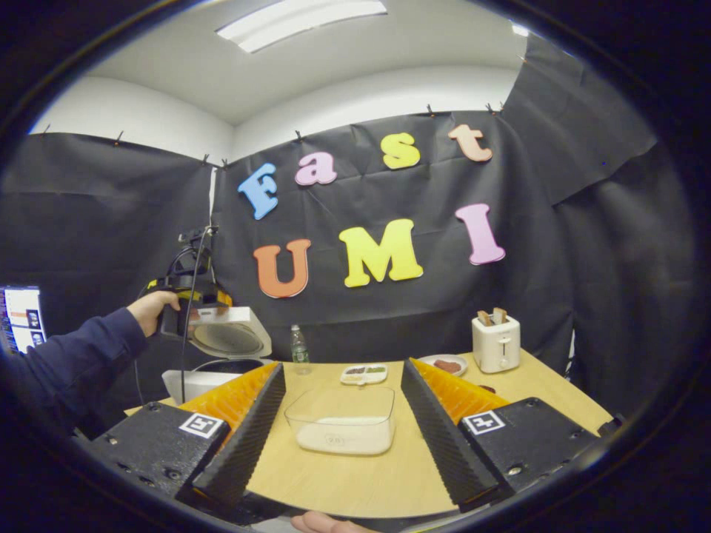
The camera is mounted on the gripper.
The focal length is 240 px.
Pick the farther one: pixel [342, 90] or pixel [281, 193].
pixel [342, 90]
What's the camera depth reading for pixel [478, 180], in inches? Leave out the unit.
39.1
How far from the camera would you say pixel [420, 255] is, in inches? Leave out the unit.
40.3
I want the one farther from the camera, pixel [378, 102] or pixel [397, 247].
pixel [378, 102]
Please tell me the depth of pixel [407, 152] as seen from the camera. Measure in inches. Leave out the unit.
43.9
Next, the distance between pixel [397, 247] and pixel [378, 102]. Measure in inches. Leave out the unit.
53.1
